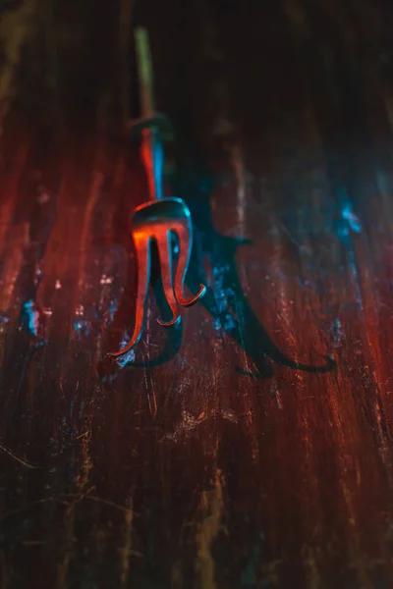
What's the grasp width for the fork tine at <140, 291>? (in cm) Answer in a sentence.
The breadth of the fork tine at <140, 291> is about 0.4 cm.
Does the width of the meat fork exceed 1 cm?
Yep.
From this vantage point, how far off is the fork tine at <140, 291>? (in cm) Answer in a sentence.
Looking through the camera, the fork tine at <140, 291> is about 29.8 cm away.
What depth would a depth sensor at the camera report for the meat fork? (in cm) Answer in a sentence.
The estimated depth of the meat fork from the camera is 30.8 cm.
